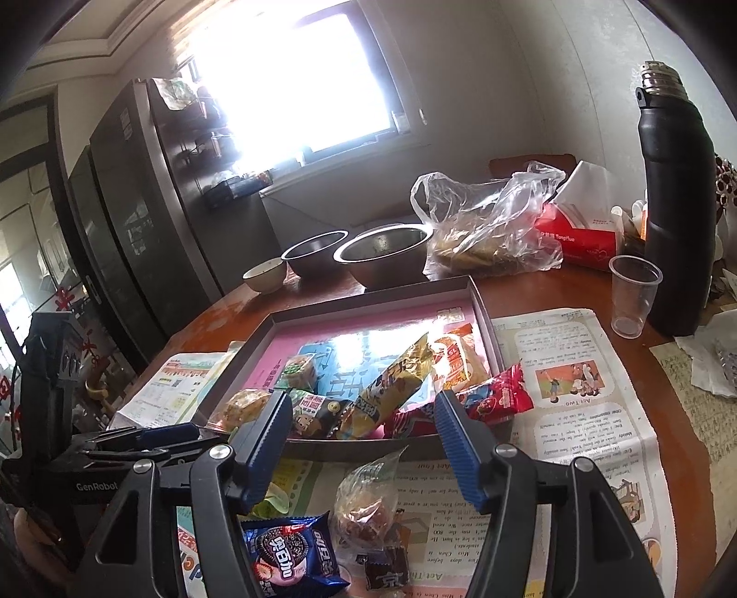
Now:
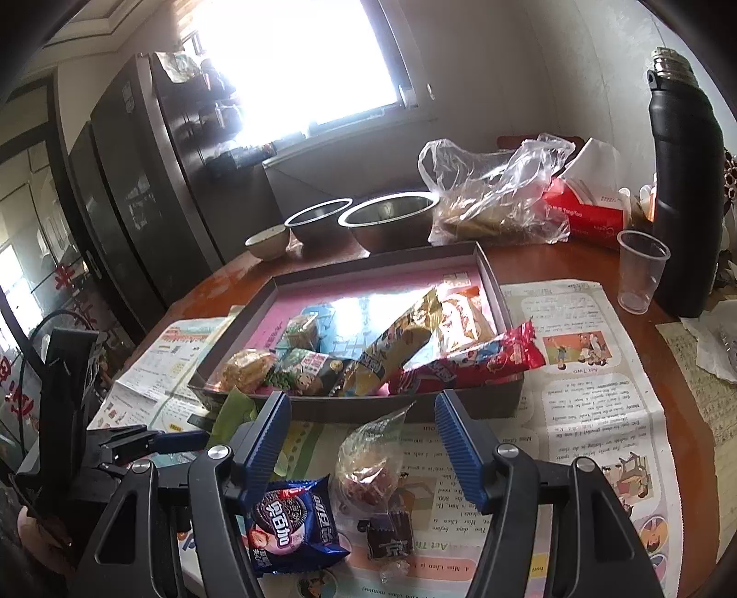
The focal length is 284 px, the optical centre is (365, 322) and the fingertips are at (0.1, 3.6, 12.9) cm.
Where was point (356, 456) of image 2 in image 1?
[353, 497]
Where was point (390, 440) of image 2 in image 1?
[385, 481]
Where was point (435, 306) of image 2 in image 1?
[426, 354]
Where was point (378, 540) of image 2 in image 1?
[376, 572]
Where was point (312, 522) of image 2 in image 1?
[314, 557]
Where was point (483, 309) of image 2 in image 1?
[477, 346]
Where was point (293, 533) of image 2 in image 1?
[296, 567]
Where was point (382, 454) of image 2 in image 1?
[377, 495]
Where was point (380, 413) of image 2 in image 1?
[375, 455]
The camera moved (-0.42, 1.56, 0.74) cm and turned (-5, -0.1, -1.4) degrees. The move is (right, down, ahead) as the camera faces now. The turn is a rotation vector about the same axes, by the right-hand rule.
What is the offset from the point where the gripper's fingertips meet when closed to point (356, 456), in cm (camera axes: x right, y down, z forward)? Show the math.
In image 1: (353, 497)
Lens distortion: too large to triangulate
Estimated depth ≈ 14.7 cm
Right of the camera ≈ -0.5 cm
Down from the camera ≈ 7.6 cm
Offset = (right, down, depth) - fingertips = (-0.5, 7.6, 14.7) - (0.1, 3.6, 12.9) = (-0.6, 4.0, 1.8) cm
Would closing now pinch that exact spot? no
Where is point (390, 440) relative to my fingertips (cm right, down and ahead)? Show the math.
In image 1: (385, 481)
Lens distortion: too large to triangulate
Estimated depth ≈ 15.1 cm
Right of the camera ≈ 1.4 cm
Down from the camera ≈ 6.8 cm
Offset = (right, down, depth) - fingertips = (1.4, 6.8, 15.1) - (0.1, 3.6, 12.9) = (1.3, 3.2, 2.2) cm
Would closing now pinch that exact spot? no
